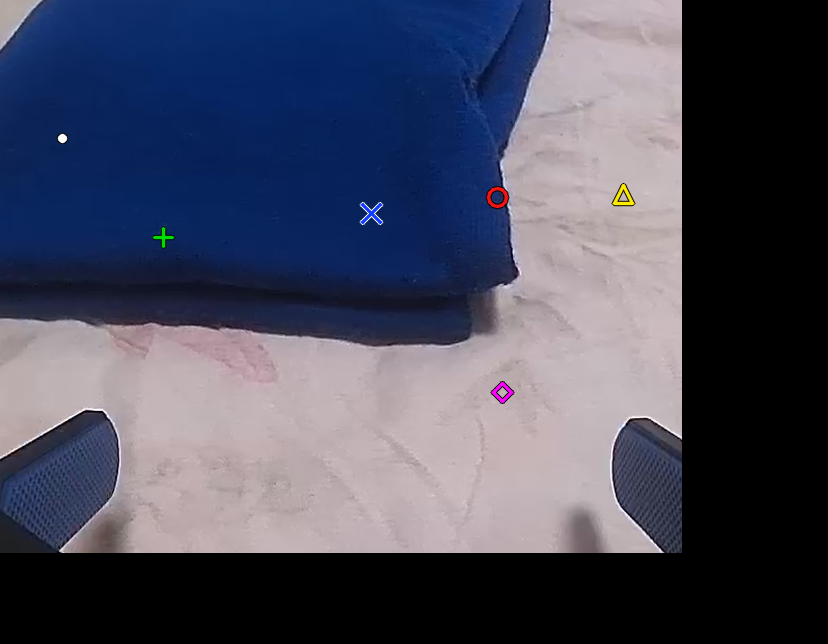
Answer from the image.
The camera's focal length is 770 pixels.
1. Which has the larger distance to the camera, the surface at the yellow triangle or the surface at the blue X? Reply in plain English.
The surface at the yellow triangle is further.
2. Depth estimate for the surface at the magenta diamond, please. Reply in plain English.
Approximately 19.3 centimetres.
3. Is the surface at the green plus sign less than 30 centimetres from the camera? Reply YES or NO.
YES.
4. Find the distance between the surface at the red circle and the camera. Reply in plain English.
21.1 centimetres.
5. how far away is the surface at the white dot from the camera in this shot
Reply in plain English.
Maybe 24.5 centimetres.
